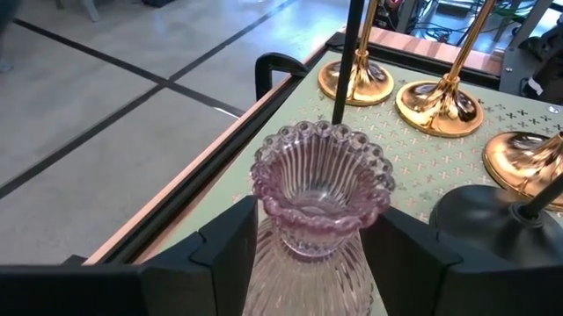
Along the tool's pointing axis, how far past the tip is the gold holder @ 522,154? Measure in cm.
Roughly 8.2 cm.

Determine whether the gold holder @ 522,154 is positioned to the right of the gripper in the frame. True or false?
true

